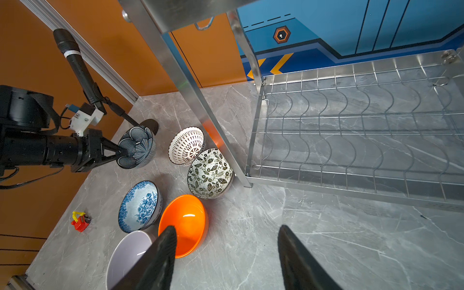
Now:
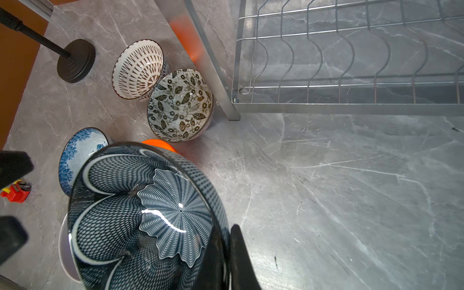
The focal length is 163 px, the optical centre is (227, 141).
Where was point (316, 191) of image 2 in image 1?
hidden
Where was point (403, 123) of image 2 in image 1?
[379, 206]
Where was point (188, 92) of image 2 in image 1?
[217, 163]
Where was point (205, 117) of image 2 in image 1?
[226, 182]
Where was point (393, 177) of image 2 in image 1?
[375, 253]
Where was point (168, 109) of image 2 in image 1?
[201, 173]
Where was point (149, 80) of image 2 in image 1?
[191, 151]
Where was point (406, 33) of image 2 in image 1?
[375, 138]
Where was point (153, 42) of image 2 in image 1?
[198, 129]
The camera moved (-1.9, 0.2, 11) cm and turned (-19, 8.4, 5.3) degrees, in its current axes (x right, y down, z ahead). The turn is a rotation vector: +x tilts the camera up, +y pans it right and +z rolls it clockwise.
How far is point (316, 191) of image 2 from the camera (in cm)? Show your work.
Match in image 1: hidden, so can't triangulate
Estimated depth ≈ 23.3 cm
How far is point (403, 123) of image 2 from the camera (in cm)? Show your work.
Match in image 1: (379, 206)
Lens distortion: small
With the camera's turn undone = (379, 206) rotated by (19, -8.4, -5.3) degrees = (335, 134)
Shift in x = 335 - 403 = -68 px
Pixels from centre = 335 - 227 = 108 px
Depth = (focal length * move right - pixels from centre * move ahead) / shift = (163 * (-1.9) - 108 * 11) / (-68) = (-309.7 - 1188) / (-68) = -1497.7 / (-68) = 22.0 cm
